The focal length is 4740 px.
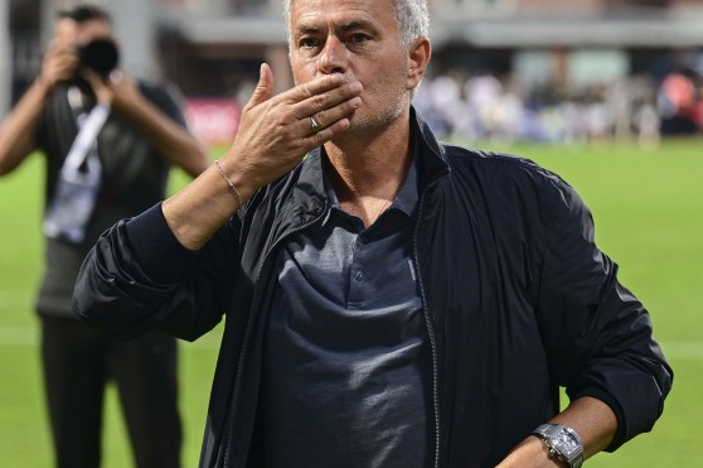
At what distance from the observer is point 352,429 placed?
8.66 m

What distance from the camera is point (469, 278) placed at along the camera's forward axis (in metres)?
8.67

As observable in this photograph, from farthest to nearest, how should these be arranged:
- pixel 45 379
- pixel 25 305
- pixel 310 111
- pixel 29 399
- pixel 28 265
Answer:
1. pixel 28 265
2. pixel 25 305
3. pixel 29 399
4. pixel 45 379
5. pixel 310 111

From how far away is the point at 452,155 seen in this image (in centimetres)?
903

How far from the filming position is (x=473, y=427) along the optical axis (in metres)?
8.67

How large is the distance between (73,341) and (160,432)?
0.44m

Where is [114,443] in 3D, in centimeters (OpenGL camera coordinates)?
(-131, -115, -2610)

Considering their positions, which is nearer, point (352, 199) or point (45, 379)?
point (352, 199)

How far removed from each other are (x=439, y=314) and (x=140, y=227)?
0.61 meters

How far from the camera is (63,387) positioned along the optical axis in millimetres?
16290

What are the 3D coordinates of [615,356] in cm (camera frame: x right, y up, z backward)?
(50, -23, -895)

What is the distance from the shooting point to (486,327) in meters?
8.69

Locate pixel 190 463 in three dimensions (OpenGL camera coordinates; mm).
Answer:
(-821, -1172, -24197)

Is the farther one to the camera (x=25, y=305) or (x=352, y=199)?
(x=25, y=305)

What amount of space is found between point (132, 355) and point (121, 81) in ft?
3.26

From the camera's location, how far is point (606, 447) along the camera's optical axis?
353 inches

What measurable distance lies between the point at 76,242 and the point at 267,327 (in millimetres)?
7779

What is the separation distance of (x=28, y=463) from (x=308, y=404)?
1580cm

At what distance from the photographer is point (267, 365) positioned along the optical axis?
28.9 ft

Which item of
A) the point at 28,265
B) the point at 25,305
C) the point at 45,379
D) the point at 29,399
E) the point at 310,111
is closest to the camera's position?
the point at 310,111

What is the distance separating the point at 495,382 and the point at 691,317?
97.2 feet

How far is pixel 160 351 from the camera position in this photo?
16198 mm

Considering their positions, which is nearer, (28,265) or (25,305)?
(25,305)
